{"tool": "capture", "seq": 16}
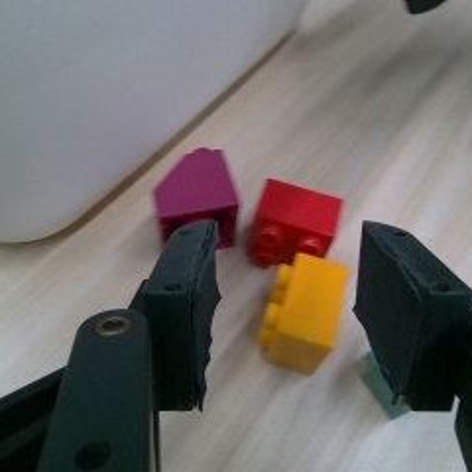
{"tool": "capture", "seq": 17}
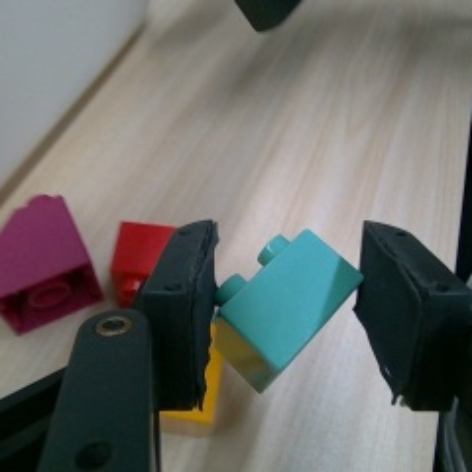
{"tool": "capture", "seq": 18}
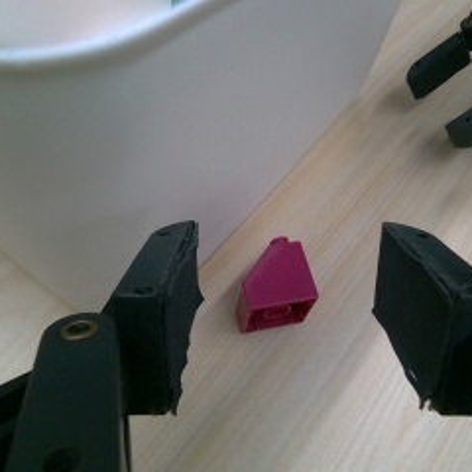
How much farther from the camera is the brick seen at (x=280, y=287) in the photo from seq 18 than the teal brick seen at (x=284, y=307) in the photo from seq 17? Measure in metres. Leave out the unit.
0.102
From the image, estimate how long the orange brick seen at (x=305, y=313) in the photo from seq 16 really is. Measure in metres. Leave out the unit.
0.043
